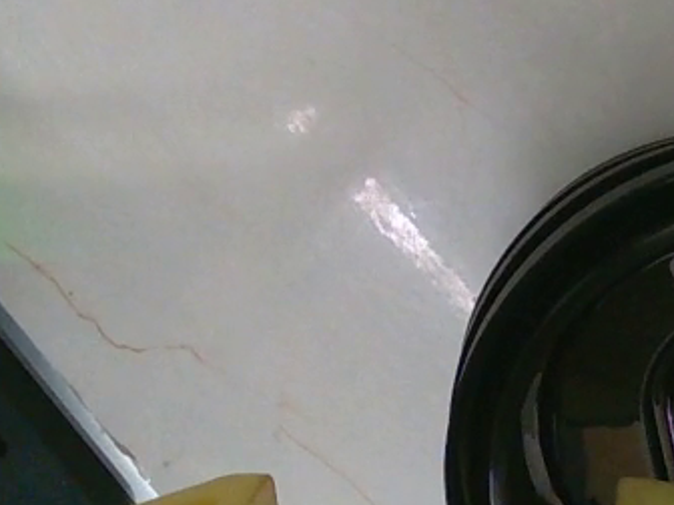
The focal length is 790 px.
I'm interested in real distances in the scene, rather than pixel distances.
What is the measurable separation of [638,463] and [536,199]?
0.06 m

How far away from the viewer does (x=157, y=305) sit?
207mm

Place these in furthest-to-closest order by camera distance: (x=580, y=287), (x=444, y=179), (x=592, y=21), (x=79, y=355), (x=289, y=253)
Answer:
(x=79, y=355) → (x=289, y=253) → (x=444, y=179) → (x=592, y=21) → (x=580, y=287)

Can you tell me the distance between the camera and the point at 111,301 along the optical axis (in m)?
0.21

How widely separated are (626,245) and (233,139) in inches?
4.20

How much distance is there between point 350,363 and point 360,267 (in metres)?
0.02

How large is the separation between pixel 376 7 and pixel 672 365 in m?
0.09

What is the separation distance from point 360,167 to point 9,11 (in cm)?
9.8

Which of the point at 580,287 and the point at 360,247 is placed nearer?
the point at 580,287

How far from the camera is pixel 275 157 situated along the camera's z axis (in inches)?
7.15

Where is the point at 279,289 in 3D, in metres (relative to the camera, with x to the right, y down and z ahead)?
(-0.013, 0.009, 0.191)

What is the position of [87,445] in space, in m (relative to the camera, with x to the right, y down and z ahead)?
(-0.068, 0.053, 0.229)

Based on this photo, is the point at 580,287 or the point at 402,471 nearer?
the point at 580,287

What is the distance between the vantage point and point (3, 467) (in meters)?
0.23

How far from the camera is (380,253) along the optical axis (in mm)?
178

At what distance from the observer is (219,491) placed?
0.279 feet

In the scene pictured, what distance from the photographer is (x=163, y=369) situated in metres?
0.21

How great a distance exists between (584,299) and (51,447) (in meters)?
0.17

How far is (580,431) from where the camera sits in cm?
12.6

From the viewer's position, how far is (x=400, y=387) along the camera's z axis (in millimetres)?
185

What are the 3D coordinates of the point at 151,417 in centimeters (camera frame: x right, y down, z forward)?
(-4.8, 4.4, 21.8)

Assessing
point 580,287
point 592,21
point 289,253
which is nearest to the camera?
point 580,287

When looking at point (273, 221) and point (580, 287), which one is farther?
point (273, 221)
